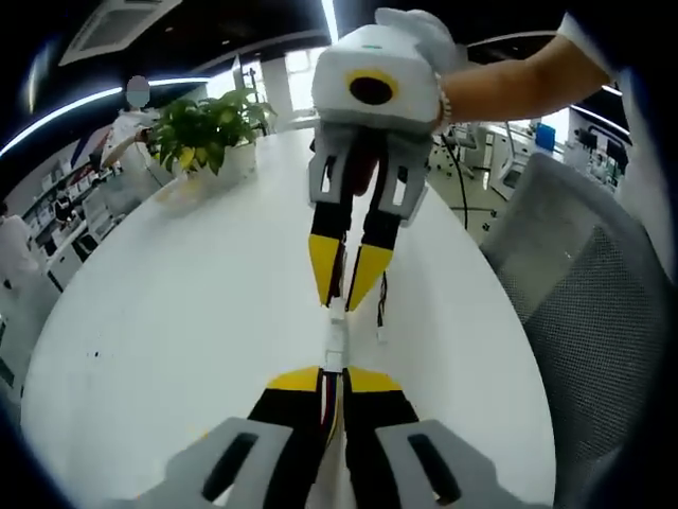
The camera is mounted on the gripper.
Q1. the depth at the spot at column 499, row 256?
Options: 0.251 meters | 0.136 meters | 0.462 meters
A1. 0.251 meters

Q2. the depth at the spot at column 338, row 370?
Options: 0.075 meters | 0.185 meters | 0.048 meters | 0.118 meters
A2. 0.118 meters

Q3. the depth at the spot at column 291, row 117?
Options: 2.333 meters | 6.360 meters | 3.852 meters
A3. 3.852 meters

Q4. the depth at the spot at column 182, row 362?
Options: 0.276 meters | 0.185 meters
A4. 0.185 meters

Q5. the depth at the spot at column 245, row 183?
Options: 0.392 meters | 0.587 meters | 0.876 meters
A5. 0.587 meters

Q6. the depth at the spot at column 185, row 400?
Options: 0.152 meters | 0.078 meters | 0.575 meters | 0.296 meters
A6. 0.152 meters

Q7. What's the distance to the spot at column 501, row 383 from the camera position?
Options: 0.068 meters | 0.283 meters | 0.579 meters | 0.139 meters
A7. 0.139 meters

